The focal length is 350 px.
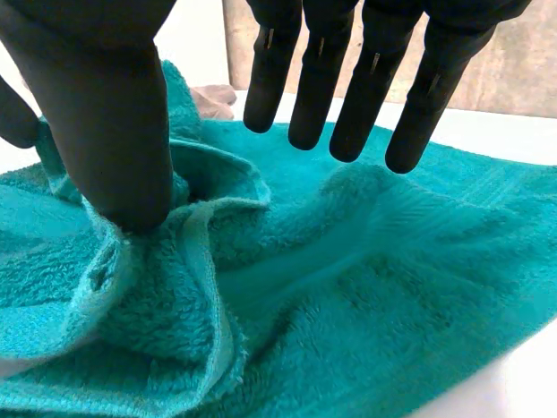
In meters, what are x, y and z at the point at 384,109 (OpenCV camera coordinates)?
(0.177, -0.166, 0.588)

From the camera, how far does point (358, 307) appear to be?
0.150m

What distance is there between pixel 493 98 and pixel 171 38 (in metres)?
0.637

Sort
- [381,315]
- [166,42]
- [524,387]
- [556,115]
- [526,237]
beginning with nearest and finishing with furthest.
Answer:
[524,387], [381,315], [526,237], [556,115], [166,42]

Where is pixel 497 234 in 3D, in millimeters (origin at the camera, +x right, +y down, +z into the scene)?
(114, 13, 184)

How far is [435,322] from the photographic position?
0.144m

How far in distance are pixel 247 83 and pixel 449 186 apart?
69.8 cm

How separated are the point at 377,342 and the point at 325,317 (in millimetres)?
22

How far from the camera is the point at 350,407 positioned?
115mm

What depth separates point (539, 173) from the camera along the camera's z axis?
0.264 m

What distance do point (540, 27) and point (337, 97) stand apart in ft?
1.085

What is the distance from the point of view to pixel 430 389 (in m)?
0.120

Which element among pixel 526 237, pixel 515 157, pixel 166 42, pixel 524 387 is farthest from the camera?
pixel 166 42

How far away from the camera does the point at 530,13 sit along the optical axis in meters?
0.471

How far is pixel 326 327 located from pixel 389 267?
0.050 meters

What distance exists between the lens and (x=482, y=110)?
1.799 feet

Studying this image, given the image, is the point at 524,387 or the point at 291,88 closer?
the point at 524,387

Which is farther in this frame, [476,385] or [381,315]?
[381,315]

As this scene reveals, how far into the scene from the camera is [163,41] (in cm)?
74.8

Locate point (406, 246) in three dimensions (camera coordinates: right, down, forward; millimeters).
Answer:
(65, 19, 181)

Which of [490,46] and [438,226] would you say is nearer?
[438,226]

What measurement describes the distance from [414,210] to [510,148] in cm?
24.4

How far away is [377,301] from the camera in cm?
15.3
